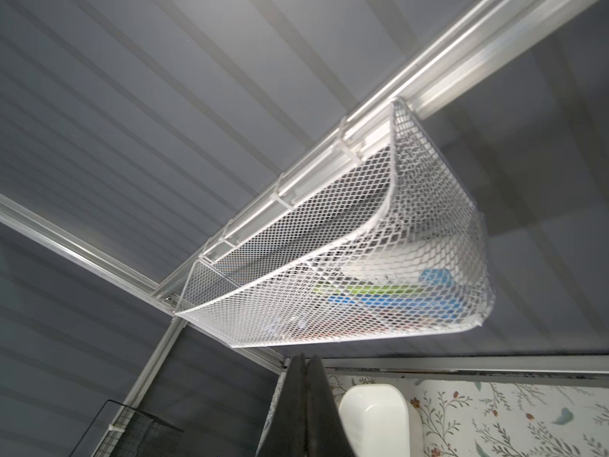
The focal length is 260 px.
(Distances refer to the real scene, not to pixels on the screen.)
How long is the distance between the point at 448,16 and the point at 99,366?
0.90 m

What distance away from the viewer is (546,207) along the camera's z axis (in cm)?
22.9

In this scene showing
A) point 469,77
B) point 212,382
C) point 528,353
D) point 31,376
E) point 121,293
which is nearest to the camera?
point 469,77

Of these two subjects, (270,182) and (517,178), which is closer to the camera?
(517,178)

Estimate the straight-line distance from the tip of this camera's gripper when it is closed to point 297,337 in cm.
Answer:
20.4

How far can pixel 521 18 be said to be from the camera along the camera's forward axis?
13.4cm

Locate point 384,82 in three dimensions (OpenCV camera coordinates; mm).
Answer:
(62, -105, 193)

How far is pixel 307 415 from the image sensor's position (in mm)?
67

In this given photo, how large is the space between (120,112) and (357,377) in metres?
0.67

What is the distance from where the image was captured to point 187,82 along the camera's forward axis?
0.798ft

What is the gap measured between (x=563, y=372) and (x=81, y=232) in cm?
98.7

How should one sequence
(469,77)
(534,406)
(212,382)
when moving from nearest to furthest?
1. (469,77)
2. (534,406)
3. (212,382)

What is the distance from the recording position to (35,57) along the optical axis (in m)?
0.28

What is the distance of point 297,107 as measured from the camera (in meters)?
0.23

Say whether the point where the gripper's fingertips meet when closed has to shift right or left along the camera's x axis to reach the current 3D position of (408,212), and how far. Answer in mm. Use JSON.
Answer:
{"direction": "right", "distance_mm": 56}

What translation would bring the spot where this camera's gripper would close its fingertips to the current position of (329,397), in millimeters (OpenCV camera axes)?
(7, -5, -23)

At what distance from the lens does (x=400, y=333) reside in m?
0.20

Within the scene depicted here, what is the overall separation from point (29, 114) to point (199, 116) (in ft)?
0.94

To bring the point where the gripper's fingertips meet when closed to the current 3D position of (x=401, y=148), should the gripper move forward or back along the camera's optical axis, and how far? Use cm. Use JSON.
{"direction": "forward", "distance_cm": 5.3}

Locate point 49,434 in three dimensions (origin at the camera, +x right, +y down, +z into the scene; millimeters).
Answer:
(-552, 419, 570)

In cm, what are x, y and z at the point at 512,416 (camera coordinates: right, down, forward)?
(31.0, 26.1, 38.3)

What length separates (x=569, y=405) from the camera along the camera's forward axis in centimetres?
34.6

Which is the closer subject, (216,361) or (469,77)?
(469,77)

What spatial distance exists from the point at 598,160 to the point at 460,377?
40.9cm

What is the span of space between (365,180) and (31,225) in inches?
33.13

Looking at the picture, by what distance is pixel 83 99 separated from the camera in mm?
300

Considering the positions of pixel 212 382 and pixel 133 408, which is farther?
pixel 212 382
